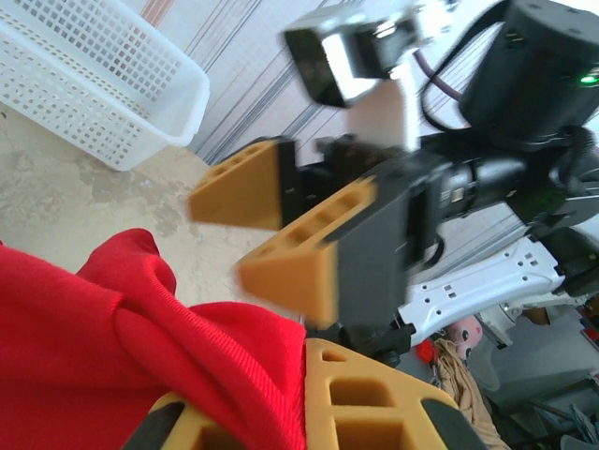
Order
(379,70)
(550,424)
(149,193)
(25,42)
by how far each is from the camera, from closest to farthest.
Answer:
(379,70) → (25,42) → (149,193) → (550,424)

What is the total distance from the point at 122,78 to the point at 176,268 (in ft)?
1.124

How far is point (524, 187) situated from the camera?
9.18 inches

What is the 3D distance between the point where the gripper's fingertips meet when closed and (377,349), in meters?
0.362

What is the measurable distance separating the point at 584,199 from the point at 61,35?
66.7cm

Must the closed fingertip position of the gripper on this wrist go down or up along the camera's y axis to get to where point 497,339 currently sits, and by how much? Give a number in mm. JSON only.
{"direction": "down", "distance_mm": 383}

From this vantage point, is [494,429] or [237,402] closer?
[237,402]

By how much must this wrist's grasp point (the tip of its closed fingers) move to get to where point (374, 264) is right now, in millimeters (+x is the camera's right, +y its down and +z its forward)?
(29, -19, 42)

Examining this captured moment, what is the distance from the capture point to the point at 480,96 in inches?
7.61

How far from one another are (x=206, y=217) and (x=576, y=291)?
44.2 centimetres

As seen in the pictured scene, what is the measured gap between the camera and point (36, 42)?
503mm

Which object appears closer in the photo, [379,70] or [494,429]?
[379,70]

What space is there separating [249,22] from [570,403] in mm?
3393

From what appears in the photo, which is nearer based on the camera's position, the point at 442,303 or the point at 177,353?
the point at 177,353

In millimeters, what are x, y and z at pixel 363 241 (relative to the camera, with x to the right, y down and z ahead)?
(24, 7, 129)

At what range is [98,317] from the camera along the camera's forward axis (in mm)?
76

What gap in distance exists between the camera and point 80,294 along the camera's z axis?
0.262 feet

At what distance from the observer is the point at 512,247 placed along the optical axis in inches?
17.62

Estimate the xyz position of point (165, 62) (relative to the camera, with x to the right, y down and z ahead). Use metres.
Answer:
(-0.209, -0.256, 0.579)

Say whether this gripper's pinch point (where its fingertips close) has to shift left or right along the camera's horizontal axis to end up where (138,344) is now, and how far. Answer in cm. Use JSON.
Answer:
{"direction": "left", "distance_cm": 3.2}

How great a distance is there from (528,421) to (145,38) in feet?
12.262

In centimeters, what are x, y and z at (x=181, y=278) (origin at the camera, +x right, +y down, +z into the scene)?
(-13.8, 6.8, 43.9)

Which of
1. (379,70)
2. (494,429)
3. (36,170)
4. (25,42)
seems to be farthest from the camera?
(494,429)

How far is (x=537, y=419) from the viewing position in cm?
288.7

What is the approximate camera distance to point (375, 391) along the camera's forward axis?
0.230 ft

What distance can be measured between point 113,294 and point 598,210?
0.970 ft

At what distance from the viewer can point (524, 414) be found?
2986 mm
